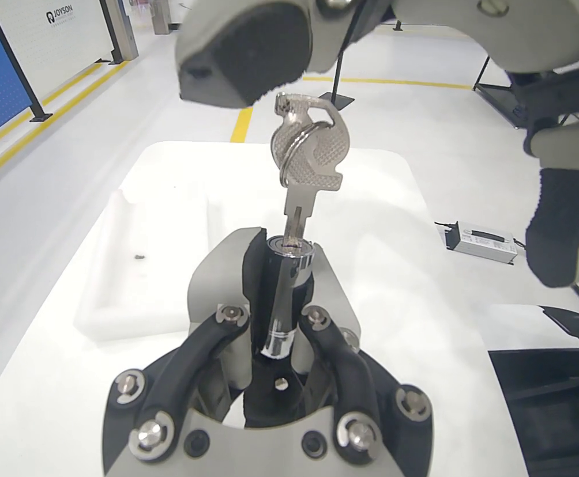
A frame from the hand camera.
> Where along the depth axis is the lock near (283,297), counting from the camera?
10.3 cm
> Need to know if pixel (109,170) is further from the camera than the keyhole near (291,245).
yep
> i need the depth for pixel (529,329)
68.6 cm
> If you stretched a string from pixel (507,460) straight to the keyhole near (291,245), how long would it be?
36.0 cm
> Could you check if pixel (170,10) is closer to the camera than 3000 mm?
nope
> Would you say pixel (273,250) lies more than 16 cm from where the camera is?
nope
